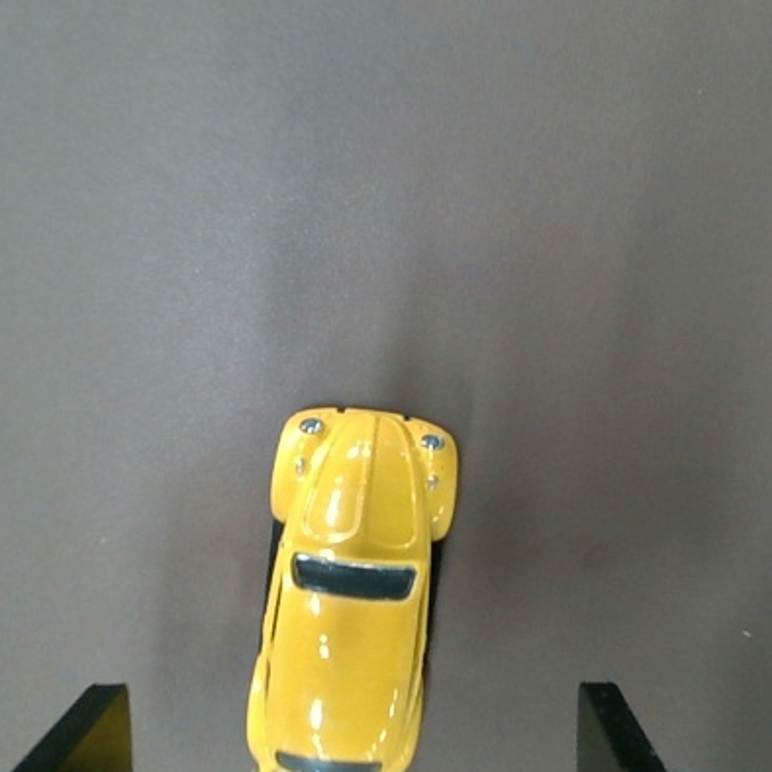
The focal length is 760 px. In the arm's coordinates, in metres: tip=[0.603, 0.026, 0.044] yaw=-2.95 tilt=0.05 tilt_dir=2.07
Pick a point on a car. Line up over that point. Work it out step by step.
Car: pixel (347, 608)
Where the gripper would land: (359, 662)
Error right in the picture ≈ -0.002 m
Error up in the picture ≈ 0.013 m
Picture right, in the arm's axes = (cos(yaw), sin(yaw)) = (cos(-2.95), sin(-2.95)) = (-0.982, -0.190)
Picture up, in the arm's axes = (-sin(yaw), cos(yaw)) = (0.190, -0.982)
Move = error right · picture right + error up · picture up = -0.002 · (-0.982, -0.190) + 0.013 · (0.190, -0.982) = (0.004, -0.012) m
Goal = tip + move = (0.603, 0.026) + (0.004, -0.012) = (0.607, 0.014) m
Distance to move = √(0.004² + (-0.012)²) = 0.013 m
Lined up to begin with (within 0.02 m)? 0.013 < 0.02, so yes
